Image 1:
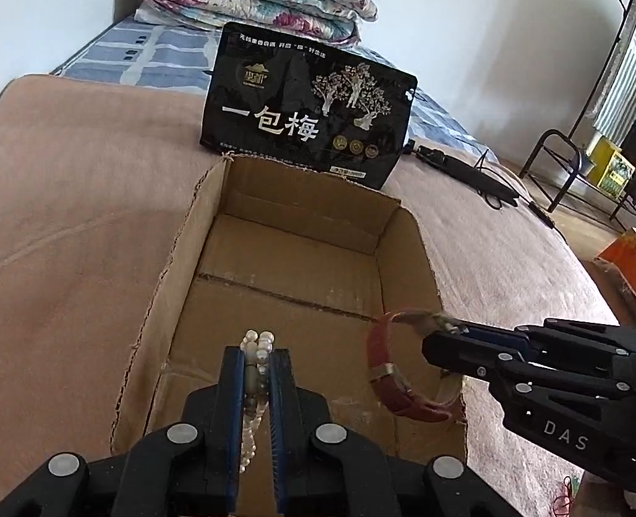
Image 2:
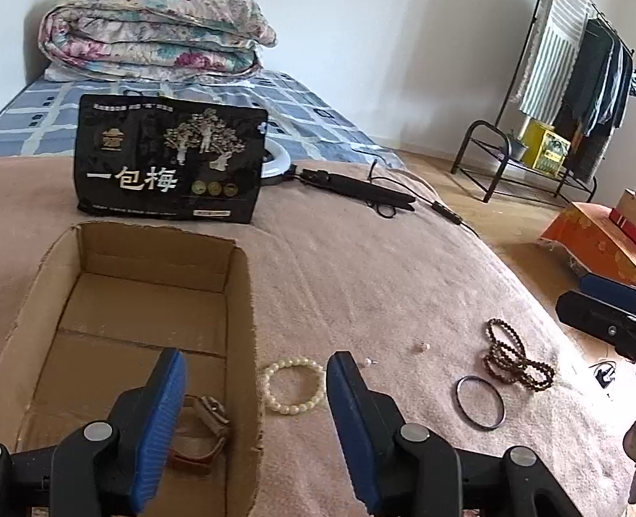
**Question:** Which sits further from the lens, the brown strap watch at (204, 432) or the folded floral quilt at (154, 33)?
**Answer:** the folded floral quilt

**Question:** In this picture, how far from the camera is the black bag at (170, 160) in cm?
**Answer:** 42.5 centimeters

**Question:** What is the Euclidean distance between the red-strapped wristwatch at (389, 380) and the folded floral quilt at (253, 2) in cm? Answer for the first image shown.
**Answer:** 112.7 centimeters

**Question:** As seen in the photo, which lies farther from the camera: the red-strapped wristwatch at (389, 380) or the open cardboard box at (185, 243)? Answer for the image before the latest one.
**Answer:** the open cardboard box

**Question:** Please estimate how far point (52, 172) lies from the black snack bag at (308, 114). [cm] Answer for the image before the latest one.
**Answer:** 28.2 centimeters

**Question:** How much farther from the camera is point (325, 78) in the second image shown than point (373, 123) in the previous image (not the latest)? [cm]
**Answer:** 131.4 centimeters

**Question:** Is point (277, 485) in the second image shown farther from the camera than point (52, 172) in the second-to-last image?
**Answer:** no

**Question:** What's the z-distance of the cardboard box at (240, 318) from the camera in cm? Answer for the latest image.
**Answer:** 30.6 centimeters

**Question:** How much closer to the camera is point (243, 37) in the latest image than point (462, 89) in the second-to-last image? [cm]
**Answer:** 76.6 centimeters

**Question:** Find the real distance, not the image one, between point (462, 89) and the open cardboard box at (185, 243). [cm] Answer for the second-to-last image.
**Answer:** 201.0 centimeters

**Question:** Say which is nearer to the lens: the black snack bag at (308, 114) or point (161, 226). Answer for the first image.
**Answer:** point (161, 226)

